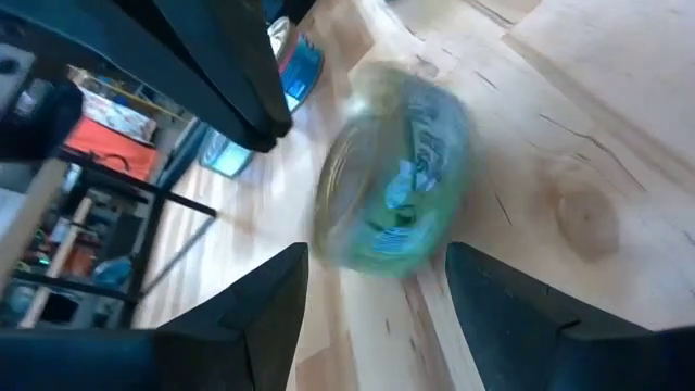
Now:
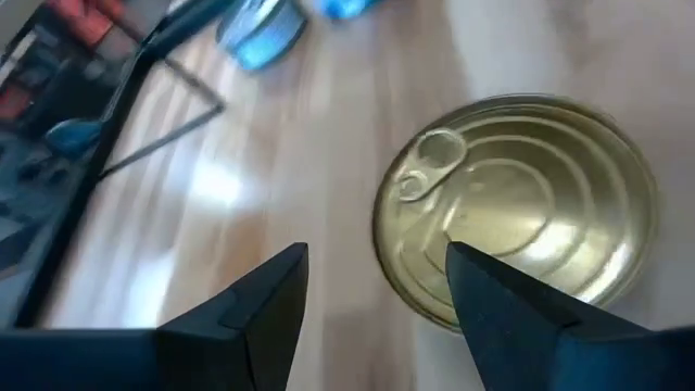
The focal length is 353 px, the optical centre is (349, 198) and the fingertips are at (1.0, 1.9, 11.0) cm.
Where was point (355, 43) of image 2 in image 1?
[297, 134]
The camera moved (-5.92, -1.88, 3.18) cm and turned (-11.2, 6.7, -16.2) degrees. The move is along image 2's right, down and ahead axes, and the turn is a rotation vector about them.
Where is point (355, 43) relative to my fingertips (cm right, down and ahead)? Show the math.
In image 1: (297, 134)
Lens distortion: small
With the camera's turn undone = (297, 134) rotated by (11.2, -6.7, 16.2) degrees = (282, 38)
Disparity in x = 282 - 355 = -73 px
Pixels from centre = 282 - 349 = -67 px
Depth = (focal length * move right - pixels from centre * move ahead) / disparity = (353 * (-5.92) - (-67) * 3.18) / (-73) = (-2089.76 - (-213.06)) / (-73) = -1876.7 / (-73) = 25.7 cm
Right of the camera = (x - centre x) * depth / focal length = (355 - 349) * 25.7 / 353 = 0.4 cm
Down from the camera = (y - centre y) * depth / focal length = (43 - 198) * 25.7 / 353 = -11.3 cm
From the fingertips = (right, down, depth) - fingertips = (0.4, -11.3, 25.7) - (1.0, 1.9, 11.0) = (-0.6, -13.2, 14.7) cm
Is that point where the fingertips would close? no
